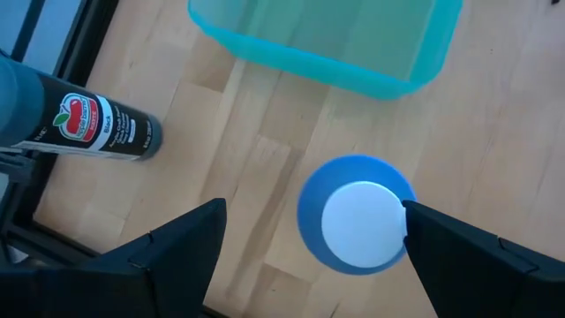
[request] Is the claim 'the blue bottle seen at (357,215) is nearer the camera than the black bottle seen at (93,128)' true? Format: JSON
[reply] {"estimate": "yes"}
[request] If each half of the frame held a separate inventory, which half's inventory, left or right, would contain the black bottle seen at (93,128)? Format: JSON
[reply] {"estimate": "left"}
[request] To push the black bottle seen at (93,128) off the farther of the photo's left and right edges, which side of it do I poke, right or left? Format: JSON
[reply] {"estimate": "left"}
